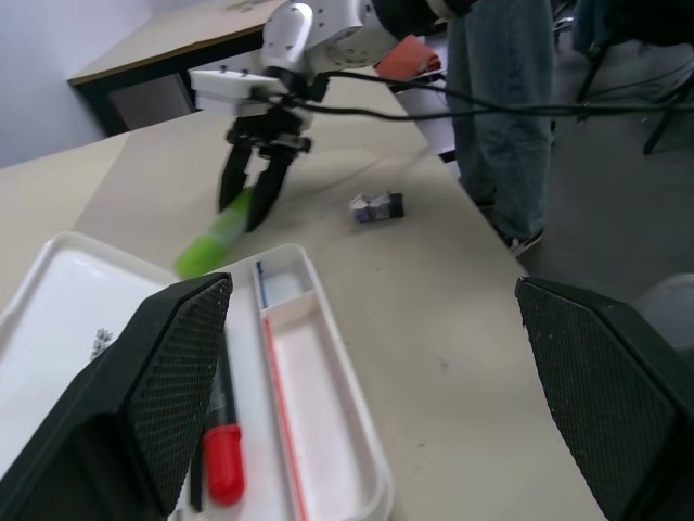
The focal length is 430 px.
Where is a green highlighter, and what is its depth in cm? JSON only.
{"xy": [208, 250], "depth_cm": 35.0}
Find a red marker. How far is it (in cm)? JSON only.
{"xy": [225, 478], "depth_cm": 20.0}
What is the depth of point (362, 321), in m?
0.271
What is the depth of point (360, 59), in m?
0.330
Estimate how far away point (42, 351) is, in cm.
23.2
